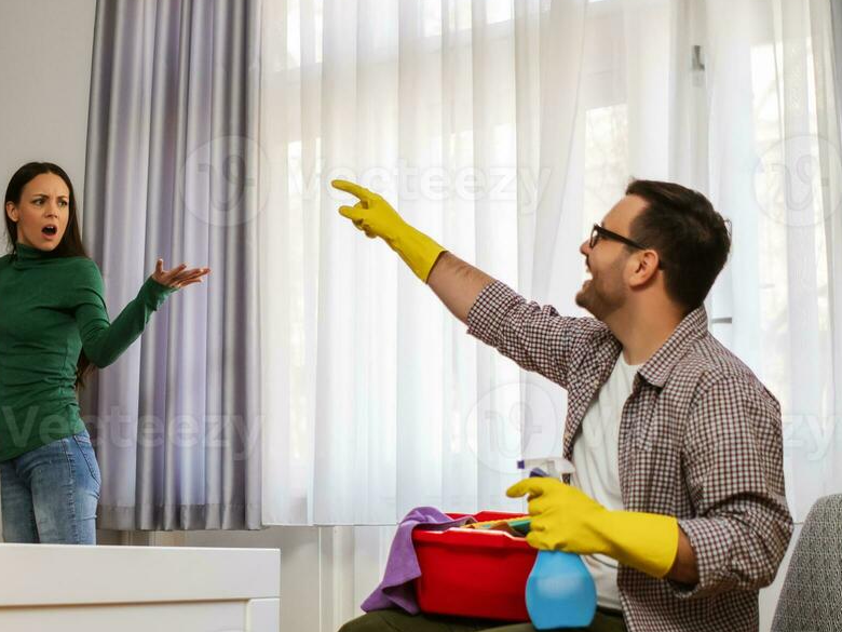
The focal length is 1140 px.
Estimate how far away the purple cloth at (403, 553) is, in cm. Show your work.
Edge pixels: (433, 506), (385, 610)
True span ≈ 15.8 cm
Span in the image = √((433 − 385)² + (610 − 506)²) = 115 px
Distance from the camera = focal length × true span / span in the image = 1140 × 15.8 / 115 = 156.6 cm
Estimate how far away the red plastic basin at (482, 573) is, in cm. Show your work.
Edge pixels: (415, 553), (536, 553)
True span ≈ 16.3 cm
Span in the image = 536 − 415 = 121 px
Distance from the camera = focal length × true span / span in the image = 1140 × 16.3 / 121 = 153.6 cm
